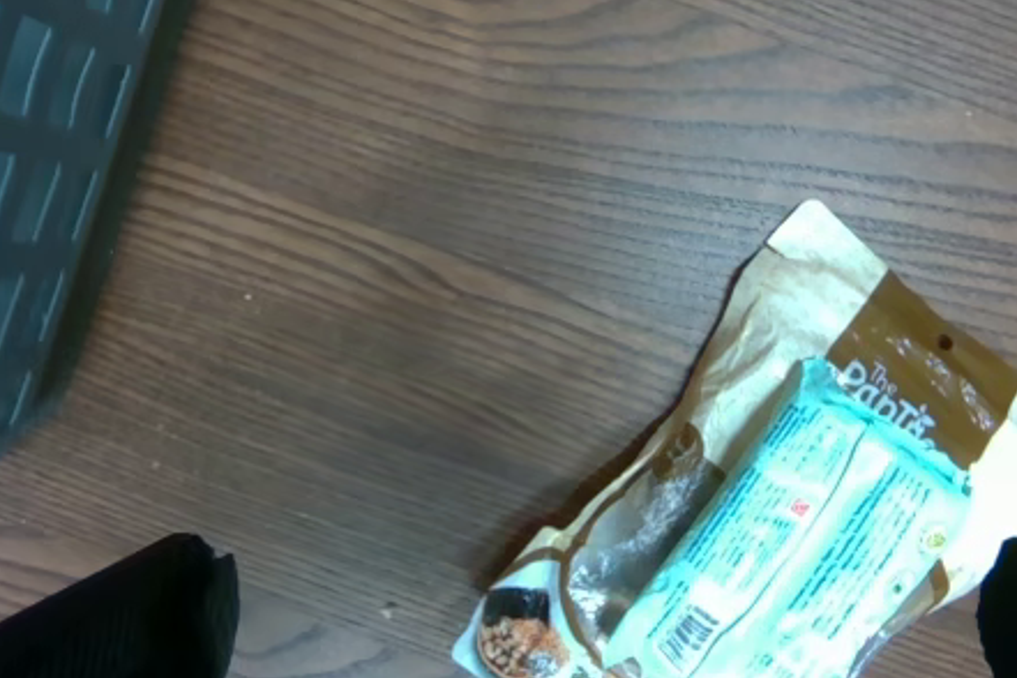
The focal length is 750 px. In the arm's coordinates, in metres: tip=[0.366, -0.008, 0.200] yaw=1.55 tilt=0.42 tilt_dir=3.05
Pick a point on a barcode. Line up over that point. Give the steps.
Barcode: pixel (688, 637)
Where the gripper would land: (564, 380)
Gap right in the image: about 0.043 m
Gap up in the image: about -0.082 m
Image right, in the arm's axes = (cos(yaw), sin(yaw)) = (cos(1.55), sin(1.55)) = (0.021, 1.000)
Image up, in the arm's axes = (-sin(yaw), cos(yaw)) = (-1.000, 0.021)
Move = gap right * image right + gap up * image up = 0.043 * (0.021, 1.000) + (-0.082) * (-1.000, 0.021) = (0.083, 0.041) m
Target = tip + move = (0.366, -0.008) + (0.083, 0.041) = (0.449, 0.033) m
Distance to move = sqrt(0.083^2 + 0.041^2) = 0.093 m
Lined up before moving (within 0.02 m)? 0.093 >= 0.02, so no
